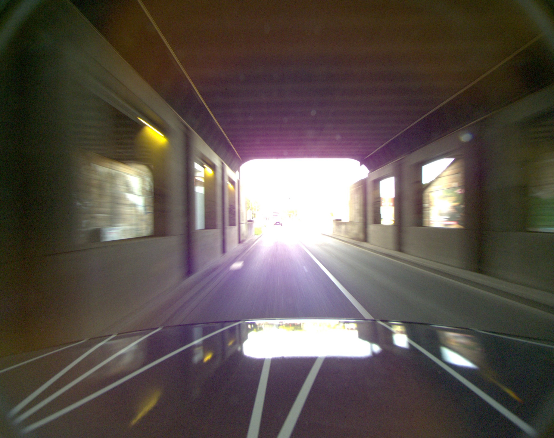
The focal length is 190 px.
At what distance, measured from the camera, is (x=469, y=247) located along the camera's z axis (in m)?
5.06

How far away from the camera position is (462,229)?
524 centimetres

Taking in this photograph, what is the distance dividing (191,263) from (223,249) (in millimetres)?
3124

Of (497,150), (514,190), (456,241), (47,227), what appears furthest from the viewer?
(456,241)

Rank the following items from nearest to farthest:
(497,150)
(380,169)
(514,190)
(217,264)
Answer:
(514,190) < (497,150) < (217,264) < (380,169)

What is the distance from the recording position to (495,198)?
14.7 ft

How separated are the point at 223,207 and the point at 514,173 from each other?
8307 millimetres

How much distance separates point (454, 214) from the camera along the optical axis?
1239cm

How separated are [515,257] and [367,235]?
715 centimetres

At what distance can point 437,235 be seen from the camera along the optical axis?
19.8 ft

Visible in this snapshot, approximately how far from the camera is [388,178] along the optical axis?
9.20 metres

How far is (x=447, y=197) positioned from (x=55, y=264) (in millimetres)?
17424

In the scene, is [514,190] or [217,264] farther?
[217,264]

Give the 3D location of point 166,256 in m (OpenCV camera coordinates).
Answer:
(-2.26, 0.70, 3.93)

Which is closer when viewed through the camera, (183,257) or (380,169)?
(183,257)

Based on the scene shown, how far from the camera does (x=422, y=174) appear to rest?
22.9 feet

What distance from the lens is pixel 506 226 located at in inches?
166

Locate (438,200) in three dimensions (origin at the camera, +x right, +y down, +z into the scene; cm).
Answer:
(1121, -143, 1362)

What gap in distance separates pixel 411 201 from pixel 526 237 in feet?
11.5

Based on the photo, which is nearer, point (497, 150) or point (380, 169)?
point (497, 150)

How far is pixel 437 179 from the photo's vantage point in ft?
45.1

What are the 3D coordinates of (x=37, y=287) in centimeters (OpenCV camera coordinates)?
(-240, 66, 194)

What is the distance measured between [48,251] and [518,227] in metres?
7.53
